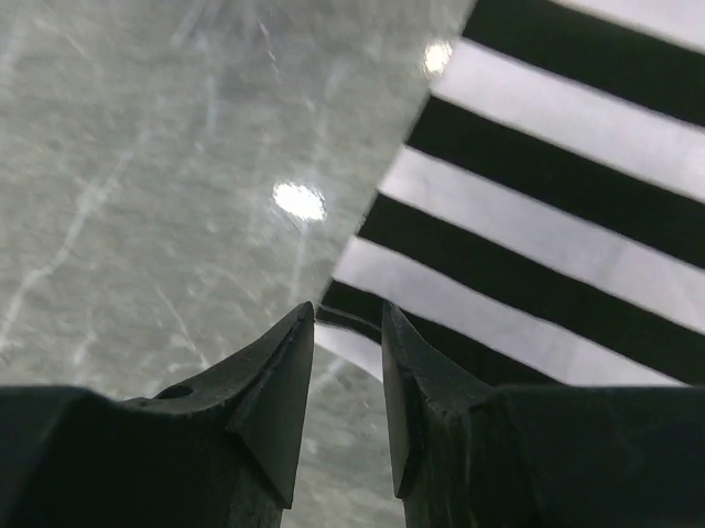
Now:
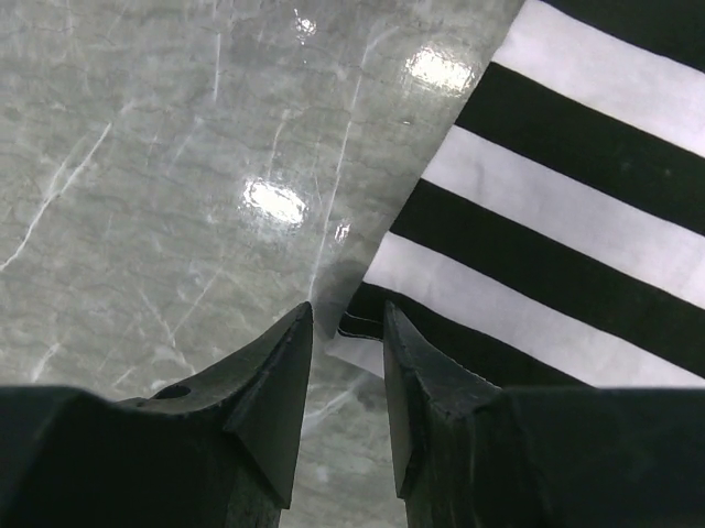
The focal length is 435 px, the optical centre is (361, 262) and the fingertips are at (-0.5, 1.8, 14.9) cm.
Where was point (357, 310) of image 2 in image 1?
[330, 303]
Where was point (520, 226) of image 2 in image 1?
[463, 230]
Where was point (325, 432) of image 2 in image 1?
[312, 409]
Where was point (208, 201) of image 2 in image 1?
[209, 213]
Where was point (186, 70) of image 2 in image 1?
[187, 106]
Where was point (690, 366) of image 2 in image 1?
[619, 349]
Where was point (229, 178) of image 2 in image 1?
[225, 193]
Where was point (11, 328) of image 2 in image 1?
[57, 320]
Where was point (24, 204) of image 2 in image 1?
[65, 217]
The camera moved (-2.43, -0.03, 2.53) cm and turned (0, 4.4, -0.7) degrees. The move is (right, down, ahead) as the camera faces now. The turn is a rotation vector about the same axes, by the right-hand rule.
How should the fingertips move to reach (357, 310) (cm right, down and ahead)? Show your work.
Same point in image 1: (330, 303)
Lens distortion: small
Without the rotation = (330, 303) rotated by (0, -4.4, 0.7) degrees = (296, 303)
Shift in x = 296 − 357 = -61 px
Pixels from centre = 296 − 361 = -65 px
Depth = (focal length × move right − pixels from centre × move ahead) ÷ shift = (435 × (-2.43) − (-65) × 2.53) ÷ (-61) = (-1057.05 − (-164.45)) ÷ (-61) = -892.6 ÷ (-61) = 14.6 cm
Right of the camera = (x − centre x) × depth ÷ focal length = (357 − 361) × 14.6 ÷ 435 = -0.1 cm
Down from the camera = (y − centre y) × depth ÷ focal length = (310 − 262) × 14.6 ÷ 435 = 1.6 cm
From the fingertips = (right, down, depth) − fingertips = (-0.1, 1.6, 14.6) − (-0.5, 1.8, 14.9) = (0.4, -0.2, -0.3) cm
Between the fingers? yes
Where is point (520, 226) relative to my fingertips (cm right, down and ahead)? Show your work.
Same point in image 1: (463, 230)
Lens distortion: small
Without the rotation = (463, 230) rotated by (0, -4.4, 0.7) degrees = (429, 232)
Shift in x = 429 − 520 = -91 px
Pixels from centre = 429 − 361 = 68 px
Depth = (focal length × move right − pixels from centre × move ahead) ÷ shift = (435 × (-2.43) − 68 × 2.53) ÷ (-91) = (-1057.05 − 172.04) ÷ (-91) = -1229.09 ÷ (-91) = 13.5 cm
Right of the camera = (x − centre x) × depth ÷ focal length = (520 − 361) × 13.5 ÷ 435 = 4.9 cm
Down from the camera = (y − centre y) × depth ÷ focal length = (226 − 262) × 13.5 ÷ 435 = -1.1 cm
From the fingertips = (right, down, depth) − fingertips = (4.9, -1.1, 13.5) − (-0.5, 1.8, 14.9) = (5.4, -2.9, -1.4) cm
Between the fingers? no
